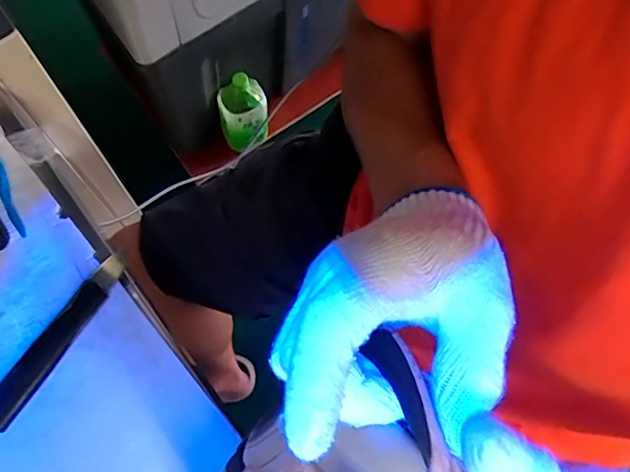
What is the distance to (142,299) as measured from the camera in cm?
44.8

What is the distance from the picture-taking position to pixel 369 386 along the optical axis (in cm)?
23.0

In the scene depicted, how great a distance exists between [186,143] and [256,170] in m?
0.589

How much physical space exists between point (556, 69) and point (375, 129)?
0.512 feet

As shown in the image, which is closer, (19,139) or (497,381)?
(497,381)

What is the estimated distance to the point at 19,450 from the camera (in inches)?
15.69

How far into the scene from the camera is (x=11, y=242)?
0.442 m

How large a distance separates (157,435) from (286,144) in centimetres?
37.4

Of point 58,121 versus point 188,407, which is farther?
point 58,121

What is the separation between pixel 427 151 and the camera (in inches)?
13.59

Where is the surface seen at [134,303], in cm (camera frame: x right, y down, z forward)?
(-15.4, 5.7, 44.1)

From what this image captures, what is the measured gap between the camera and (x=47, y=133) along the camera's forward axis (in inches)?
23.92

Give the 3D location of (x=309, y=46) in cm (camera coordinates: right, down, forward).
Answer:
(-1.2, -38.2, 106.6)

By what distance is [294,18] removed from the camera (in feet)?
3.163

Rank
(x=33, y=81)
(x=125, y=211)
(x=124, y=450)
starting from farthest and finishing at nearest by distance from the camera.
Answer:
(x=125, y=211) → (x=33, y=81) → (x=124, y=450)

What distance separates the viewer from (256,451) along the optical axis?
33.2cm

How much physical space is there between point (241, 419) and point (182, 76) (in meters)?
0.681

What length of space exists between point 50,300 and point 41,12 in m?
0.769

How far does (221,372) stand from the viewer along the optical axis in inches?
38.22

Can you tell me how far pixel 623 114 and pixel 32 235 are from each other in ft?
1.443

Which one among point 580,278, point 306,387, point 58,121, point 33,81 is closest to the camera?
point 306,387

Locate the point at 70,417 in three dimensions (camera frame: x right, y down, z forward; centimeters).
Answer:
(-19.6, 14.6, 41.1)

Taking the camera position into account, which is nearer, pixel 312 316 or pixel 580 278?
pixel 312 316
